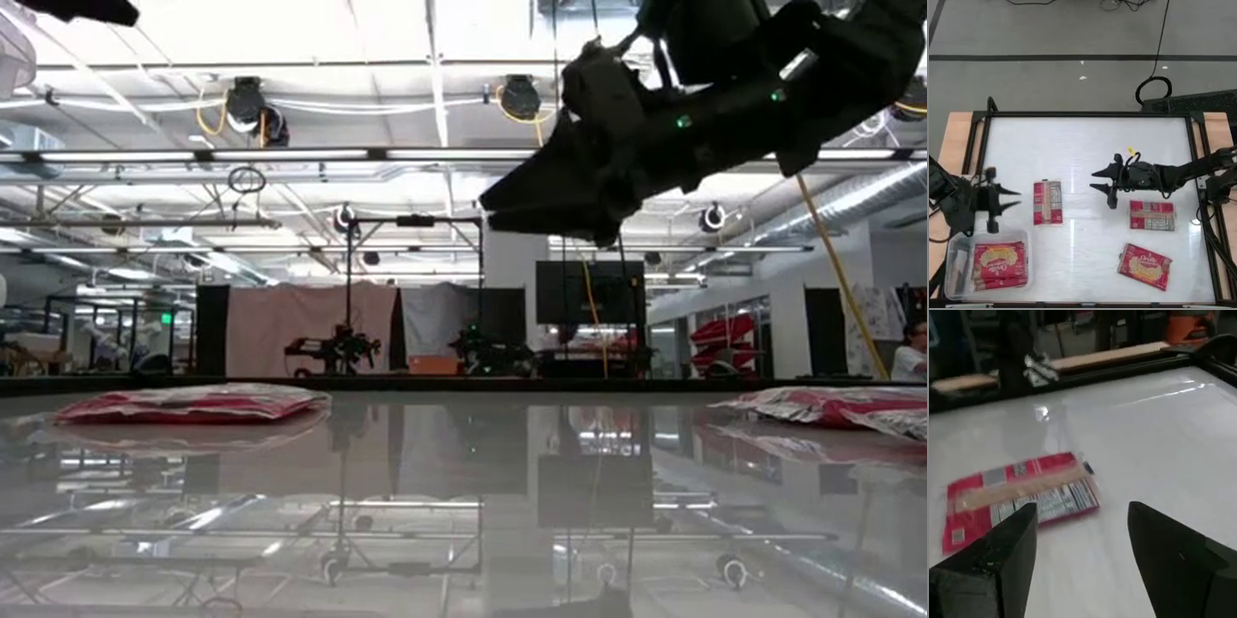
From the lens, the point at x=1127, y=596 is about 21.7 cm away.
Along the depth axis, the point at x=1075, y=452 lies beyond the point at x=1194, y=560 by 30.1 cm.
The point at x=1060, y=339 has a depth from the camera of 346.2 cm.
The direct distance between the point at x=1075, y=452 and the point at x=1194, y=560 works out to 30.6 cm.
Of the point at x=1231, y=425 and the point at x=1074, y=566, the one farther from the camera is the point at x=1231, y=425.
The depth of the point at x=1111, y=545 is 25.4 cm.
